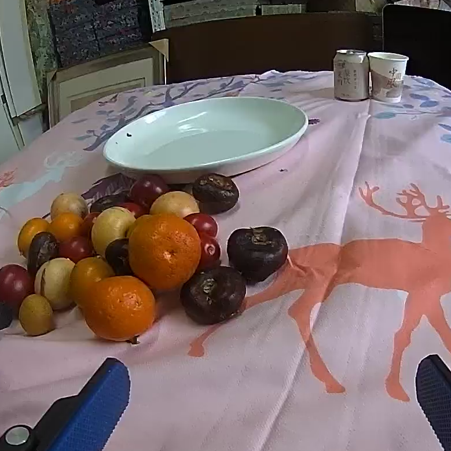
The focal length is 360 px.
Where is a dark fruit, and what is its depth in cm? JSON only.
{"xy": [213, 294], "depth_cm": 21.7}
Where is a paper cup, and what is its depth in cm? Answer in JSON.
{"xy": [387, 67], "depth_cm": 52.4}
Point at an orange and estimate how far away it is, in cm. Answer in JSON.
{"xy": [120, 308], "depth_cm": 19.0}
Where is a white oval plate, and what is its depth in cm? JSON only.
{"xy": [180, 143], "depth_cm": 45.3}
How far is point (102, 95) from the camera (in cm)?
132.7
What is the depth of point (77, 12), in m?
1.215
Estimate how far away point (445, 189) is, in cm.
32.6
